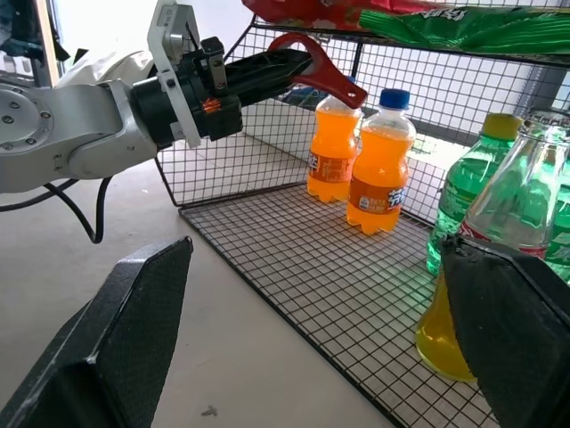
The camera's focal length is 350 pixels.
width of the bottle at pixel (378, 180)?
=> 5.4 centimetres.
What's the distance from my viewpoint to the bottle at pixel (378, 180)?
=> 38.4 centimetres.
The bottle at pixel (378, 180) — how long is it?
=> 16.4 centimetres.
